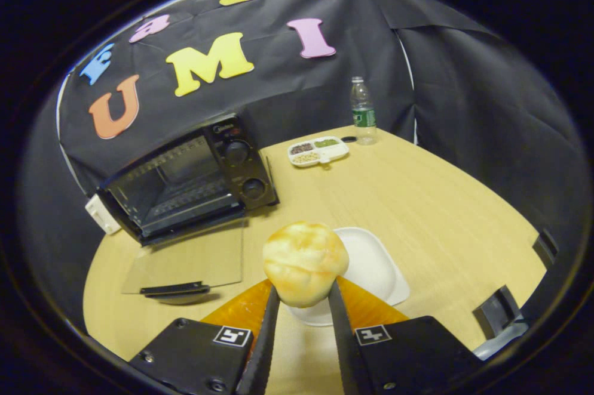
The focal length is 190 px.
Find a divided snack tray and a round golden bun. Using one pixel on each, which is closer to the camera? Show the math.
Divided snack tray: pixel (318, 151), depth ≈ 47.6 cm
Round golden bun: pixel (305, 264), depth ≈ 13.2 cm
Comparison: 13.2 < 47.6
Closer: round golden bun
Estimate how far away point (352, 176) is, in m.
0.389
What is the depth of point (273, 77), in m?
0.630
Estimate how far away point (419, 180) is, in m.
0.329
